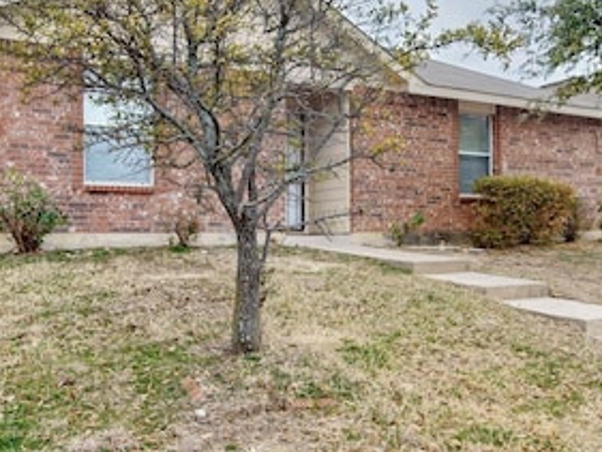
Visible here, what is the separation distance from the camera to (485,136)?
1224 cm

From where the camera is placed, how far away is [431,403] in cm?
364

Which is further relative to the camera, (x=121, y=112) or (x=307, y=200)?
(x=307, y=200)

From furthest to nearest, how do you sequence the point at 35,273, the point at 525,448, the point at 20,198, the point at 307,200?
the point at 307,200 > the point at 20,198 > the point at 35,273 > the point at 525,448

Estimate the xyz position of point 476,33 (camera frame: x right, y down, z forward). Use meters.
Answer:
(1.01, -1.11, 3.53)

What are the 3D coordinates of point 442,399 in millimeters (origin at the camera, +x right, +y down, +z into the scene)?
(815, 989, 3724)

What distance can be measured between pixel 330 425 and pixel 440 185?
8.84m

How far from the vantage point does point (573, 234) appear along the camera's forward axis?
12.3 m

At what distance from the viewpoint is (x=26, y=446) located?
298 centimetres

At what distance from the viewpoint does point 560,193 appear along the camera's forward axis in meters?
11.1

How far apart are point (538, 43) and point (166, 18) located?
6488 millimetres

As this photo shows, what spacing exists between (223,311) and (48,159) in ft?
15.1

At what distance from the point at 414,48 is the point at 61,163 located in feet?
20.4

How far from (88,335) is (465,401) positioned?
8.46 feet

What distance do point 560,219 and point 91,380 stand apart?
9614 millimetres

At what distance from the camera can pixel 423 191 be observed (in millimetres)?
11411

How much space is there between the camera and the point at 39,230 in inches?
313

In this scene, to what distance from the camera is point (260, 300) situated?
4093 millimetres

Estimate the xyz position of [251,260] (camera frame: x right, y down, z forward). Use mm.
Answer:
(-304, 199, 3881)

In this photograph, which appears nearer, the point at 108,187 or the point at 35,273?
the point at 35,273

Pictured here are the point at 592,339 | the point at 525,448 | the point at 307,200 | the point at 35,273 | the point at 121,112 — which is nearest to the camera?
the point at 525,448

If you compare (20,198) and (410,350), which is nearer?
(410,350)

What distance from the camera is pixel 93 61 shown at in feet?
11.2
